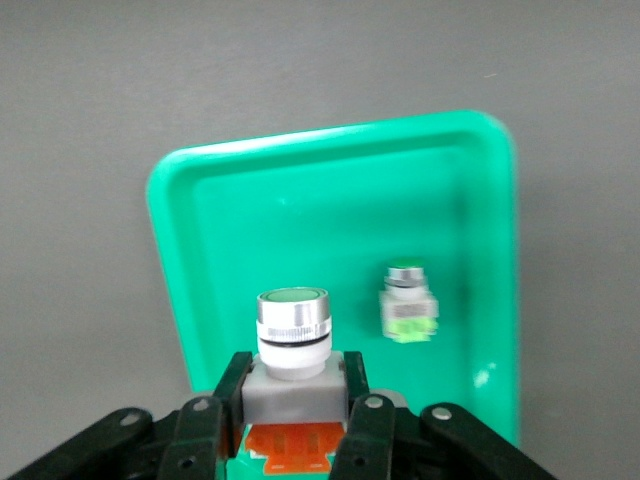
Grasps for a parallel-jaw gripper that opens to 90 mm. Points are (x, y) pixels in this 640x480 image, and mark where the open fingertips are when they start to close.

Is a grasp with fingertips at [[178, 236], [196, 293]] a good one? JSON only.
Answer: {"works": false, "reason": "too_narrow"}

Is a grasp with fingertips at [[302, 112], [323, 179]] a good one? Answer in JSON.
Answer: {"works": true}

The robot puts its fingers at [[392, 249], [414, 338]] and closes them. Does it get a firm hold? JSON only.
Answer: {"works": true}

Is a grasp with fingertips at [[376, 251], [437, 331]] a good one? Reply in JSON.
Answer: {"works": true}

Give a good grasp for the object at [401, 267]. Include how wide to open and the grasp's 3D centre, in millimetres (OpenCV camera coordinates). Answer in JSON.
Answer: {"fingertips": [[368, 295], [440, 293]], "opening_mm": 59, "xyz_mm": [67, 41, 316]}

